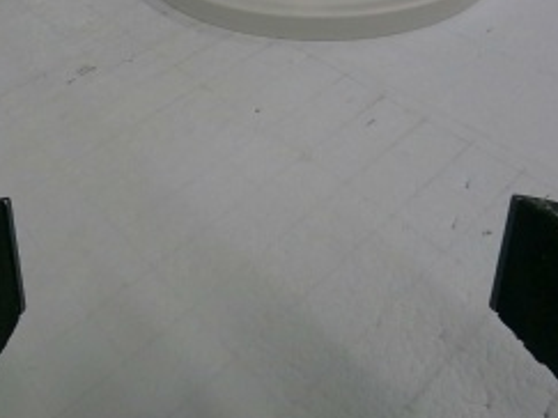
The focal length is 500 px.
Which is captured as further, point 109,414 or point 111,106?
point 111,106

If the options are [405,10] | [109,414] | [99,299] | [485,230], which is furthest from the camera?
[405,10]

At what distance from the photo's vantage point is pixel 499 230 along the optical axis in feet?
0.56

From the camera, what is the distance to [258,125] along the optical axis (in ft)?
0.65

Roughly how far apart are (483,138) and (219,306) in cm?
11.8

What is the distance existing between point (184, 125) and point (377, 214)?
3.22 inches

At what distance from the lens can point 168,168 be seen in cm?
18.1

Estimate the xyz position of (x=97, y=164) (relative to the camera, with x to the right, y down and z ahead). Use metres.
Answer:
(-0.069, -0.017, 0.182)

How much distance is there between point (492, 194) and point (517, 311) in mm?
90

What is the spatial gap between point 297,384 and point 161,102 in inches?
4.99

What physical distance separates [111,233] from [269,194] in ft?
0.18

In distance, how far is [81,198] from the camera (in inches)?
6.72

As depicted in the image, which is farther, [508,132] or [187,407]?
[508,132]

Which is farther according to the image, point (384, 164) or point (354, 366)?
point (384, 164)

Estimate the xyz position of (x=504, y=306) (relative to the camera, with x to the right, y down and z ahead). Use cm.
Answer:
(4.1, 1.8, 10.0)

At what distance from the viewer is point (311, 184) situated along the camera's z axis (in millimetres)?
179

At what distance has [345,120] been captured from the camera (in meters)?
0.20

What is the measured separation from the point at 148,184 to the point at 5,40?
131 millimetres

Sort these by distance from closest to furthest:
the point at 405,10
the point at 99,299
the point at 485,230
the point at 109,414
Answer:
the point at 109,414
the point at 99,299
the point at 485,230
the point at 405,10

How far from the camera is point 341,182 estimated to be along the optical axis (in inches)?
7.09

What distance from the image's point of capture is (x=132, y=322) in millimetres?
143

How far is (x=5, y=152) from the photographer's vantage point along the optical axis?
184 mm

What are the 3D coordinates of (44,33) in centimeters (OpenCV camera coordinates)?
(-11.8, -8.9, 23.6)
